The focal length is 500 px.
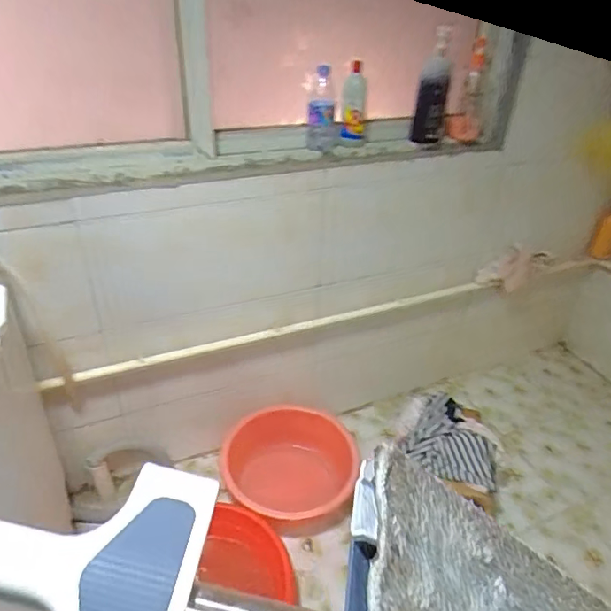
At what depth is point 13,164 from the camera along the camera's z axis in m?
1.01

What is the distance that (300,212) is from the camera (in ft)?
4.43

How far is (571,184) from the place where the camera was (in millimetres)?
1604

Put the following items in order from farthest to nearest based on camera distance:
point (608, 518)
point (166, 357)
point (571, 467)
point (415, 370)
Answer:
point (415, 370) → point (571, 467) → point (608, 518) → point (166, 357)

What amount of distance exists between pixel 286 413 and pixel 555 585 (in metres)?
1.41

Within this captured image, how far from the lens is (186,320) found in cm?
136.9

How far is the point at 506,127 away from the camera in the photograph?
1.48 m

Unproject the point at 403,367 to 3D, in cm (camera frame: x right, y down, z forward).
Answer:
(37.4, 23.9, 191.1)

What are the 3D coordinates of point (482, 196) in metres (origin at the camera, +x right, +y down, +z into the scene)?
(0.554, -0.343, 1.567)

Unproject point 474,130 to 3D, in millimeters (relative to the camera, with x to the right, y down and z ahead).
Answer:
(491, -509, 1454)

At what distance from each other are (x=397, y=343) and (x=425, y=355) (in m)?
0.17

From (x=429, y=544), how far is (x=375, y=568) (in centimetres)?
3.9

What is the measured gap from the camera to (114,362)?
1305mm

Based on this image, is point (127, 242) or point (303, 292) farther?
point (303, 292)

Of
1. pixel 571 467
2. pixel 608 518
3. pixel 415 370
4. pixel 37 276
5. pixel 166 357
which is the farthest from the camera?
pixel 415 370

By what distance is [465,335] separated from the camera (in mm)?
1910

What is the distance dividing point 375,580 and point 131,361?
122.6cm

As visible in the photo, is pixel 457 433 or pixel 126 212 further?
pixel 457 433

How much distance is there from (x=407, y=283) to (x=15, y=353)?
43.14 inches

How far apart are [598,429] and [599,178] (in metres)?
0.89

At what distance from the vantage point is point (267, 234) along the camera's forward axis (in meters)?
1.35

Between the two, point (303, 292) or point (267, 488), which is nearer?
point (303, 292)

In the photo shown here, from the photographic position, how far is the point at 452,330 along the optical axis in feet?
6.16
